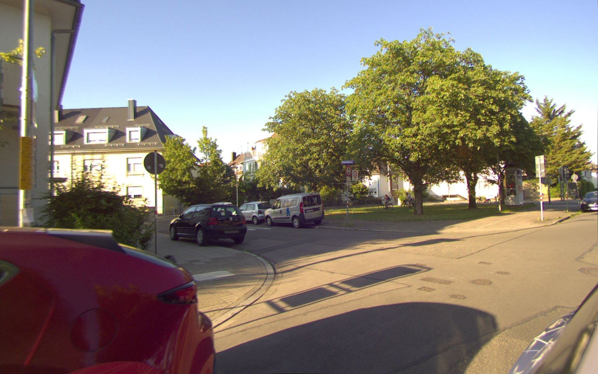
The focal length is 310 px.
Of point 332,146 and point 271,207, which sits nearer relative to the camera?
point 271,207

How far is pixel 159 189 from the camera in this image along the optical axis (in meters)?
34.7

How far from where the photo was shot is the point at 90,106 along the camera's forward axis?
4089cm

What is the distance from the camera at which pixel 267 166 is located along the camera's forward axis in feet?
80.8

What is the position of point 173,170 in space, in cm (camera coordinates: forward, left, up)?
(3144, 1231, 129)

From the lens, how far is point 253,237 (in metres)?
12.4

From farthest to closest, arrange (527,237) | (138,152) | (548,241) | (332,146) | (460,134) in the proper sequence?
(138,152), (332,146), (460,134), (527,237), (548,241)

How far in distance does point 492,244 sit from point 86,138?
4061 centimetres

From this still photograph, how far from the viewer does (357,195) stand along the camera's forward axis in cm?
4713

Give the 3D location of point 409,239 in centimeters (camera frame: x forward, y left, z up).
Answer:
(1007, -374, -176)

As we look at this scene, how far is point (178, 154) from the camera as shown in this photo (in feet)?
102

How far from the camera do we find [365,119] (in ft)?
65.5

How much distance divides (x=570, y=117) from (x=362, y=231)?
6284cm

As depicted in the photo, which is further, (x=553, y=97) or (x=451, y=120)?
(x=553, y=97)

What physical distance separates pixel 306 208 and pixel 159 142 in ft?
79.8

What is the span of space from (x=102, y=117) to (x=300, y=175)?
29282mm

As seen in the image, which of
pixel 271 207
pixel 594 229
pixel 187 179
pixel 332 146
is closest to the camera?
pixel 594 229

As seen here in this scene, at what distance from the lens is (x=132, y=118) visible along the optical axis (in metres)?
38.4

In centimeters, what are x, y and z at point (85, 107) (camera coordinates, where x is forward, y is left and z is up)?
(4059, 2750, 951)

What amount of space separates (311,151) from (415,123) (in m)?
8.80

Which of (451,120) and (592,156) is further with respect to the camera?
(592,156)

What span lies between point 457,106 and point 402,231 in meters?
8.40

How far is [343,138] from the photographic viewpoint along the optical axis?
25.9m
